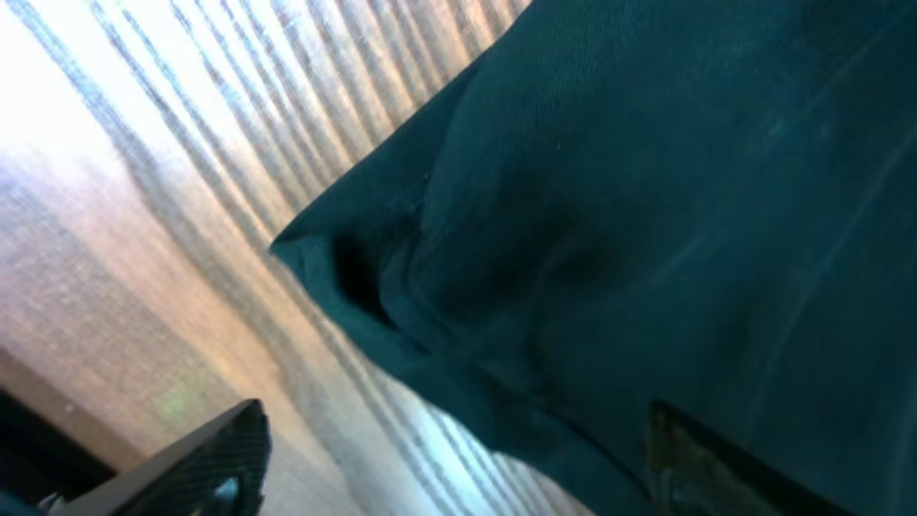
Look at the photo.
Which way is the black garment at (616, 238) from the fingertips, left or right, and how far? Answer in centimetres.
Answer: right 4.6
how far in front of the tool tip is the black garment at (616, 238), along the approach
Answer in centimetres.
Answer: 5.1
